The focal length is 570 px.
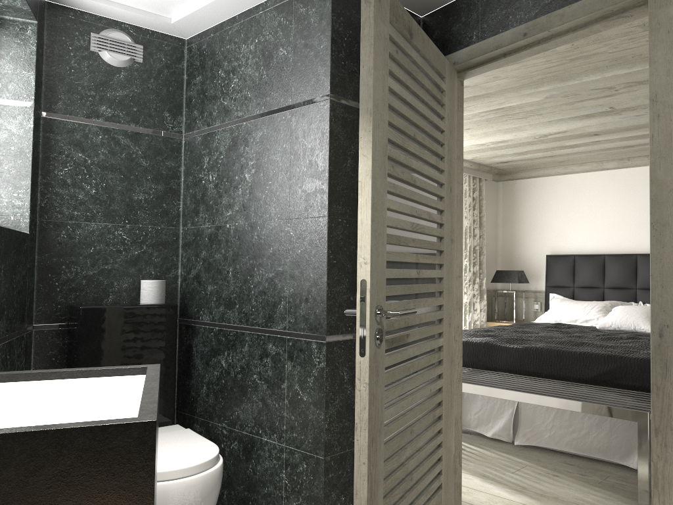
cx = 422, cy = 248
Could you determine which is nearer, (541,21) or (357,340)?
(357,340)

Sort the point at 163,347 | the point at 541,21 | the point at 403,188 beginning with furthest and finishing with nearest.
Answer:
1. the point at 163,347
2. the point at 541,21
3. the point at 403,188

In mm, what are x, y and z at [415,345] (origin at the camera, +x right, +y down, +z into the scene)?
(-33, 419, 2475)

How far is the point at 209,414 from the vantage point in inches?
127

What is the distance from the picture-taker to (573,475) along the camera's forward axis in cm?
393

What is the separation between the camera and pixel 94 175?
10.5ft

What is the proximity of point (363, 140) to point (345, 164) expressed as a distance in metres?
0.74

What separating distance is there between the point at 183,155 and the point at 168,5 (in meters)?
0.85

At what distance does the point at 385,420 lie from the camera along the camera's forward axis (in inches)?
83.2

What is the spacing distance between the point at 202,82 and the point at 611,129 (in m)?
3.84

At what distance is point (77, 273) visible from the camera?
3.13 m

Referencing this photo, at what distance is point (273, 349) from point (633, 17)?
7.32 feet

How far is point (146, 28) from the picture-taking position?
3403mm

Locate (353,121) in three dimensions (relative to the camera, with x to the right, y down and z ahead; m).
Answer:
(-0.33, -0.62, 2.79)

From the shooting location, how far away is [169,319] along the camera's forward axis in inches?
127

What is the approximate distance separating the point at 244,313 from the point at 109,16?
6.13 ft

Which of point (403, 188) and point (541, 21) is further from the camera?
point (541, 21)

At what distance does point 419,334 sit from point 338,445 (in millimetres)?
698

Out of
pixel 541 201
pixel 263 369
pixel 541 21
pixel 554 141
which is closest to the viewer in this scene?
pixel 541 21

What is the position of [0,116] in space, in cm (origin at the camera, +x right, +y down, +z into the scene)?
(-207, -65, 282)

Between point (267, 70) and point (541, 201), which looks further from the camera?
point (541, 201)

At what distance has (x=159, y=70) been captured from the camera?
3.44m

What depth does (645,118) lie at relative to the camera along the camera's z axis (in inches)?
205
